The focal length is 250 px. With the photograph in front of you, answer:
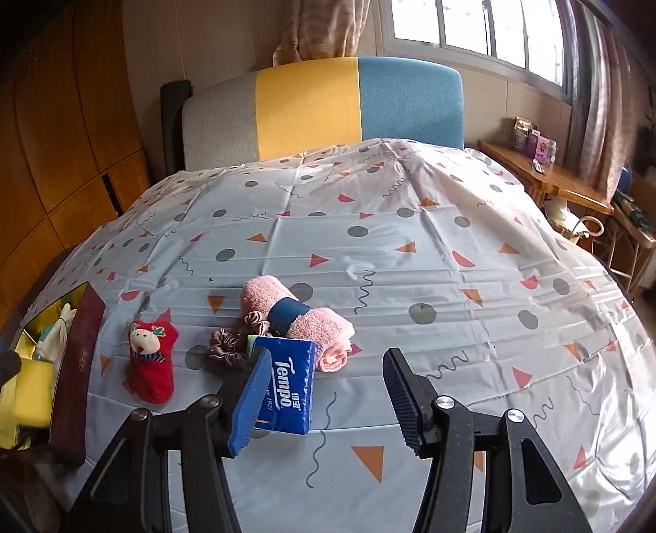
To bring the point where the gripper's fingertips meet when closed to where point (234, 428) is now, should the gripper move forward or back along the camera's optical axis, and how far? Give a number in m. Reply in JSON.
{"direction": "back", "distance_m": 0.064}

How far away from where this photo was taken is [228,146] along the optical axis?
2.703ft

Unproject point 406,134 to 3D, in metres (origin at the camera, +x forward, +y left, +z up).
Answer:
(0.720, -0.274, 0.523)

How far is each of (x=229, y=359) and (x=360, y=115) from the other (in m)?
0.839

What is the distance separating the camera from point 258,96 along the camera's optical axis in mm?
712

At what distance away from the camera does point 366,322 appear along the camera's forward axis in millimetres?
256

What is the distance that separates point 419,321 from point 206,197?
0.522 metres

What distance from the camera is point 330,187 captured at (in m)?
0.509

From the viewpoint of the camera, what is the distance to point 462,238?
339 mm

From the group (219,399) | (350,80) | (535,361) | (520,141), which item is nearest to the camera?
(219,399)

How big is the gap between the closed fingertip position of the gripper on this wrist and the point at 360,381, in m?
0.099

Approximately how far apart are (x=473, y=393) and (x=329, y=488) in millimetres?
147

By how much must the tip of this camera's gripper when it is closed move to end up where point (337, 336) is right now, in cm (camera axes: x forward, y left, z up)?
(7.9, -0.9, -0.5)

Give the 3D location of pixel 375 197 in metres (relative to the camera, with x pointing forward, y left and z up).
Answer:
(0.448, -0.093, 0.167)

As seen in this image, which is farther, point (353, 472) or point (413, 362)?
point (413, 362)

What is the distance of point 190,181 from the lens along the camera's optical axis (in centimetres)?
65.6

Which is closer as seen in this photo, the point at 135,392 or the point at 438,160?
the point at 135,392

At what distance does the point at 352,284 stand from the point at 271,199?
0.313 meters

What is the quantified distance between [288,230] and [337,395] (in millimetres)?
269

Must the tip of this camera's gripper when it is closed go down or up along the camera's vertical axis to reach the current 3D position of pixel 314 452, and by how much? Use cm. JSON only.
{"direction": "down", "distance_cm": 9.3}

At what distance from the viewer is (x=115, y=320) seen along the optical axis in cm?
27.4

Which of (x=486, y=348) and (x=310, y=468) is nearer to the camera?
(x=310, y=468)

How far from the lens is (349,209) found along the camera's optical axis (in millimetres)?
433

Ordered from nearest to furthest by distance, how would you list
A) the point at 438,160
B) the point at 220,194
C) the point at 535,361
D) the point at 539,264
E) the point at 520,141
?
the point at 535,361 < the point at 539,264 < the point at 438,160 < the point at 220,194 < the point at 520,141

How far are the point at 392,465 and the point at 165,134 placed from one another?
1387mm

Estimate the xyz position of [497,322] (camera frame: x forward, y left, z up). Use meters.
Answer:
(0.235, -0.192, -0.040)

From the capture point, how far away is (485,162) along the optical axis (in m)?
0.593
